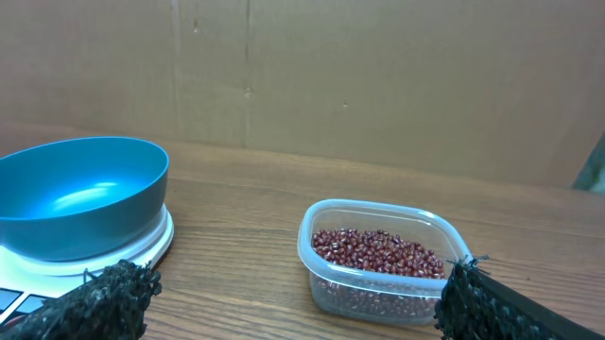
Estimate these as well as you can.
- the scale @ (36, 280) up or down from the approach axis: down
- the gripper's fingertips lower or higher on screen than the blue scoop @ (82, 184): lower
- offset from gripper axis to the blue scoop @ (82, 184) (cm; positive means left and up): (+26.1, -9.7)
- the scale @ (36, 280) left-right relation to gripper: left
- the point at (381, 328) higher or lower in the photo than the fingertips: lower
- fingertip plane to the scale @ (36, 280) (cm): 13.2
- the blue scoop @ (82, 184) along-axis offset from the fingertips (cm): 25.0
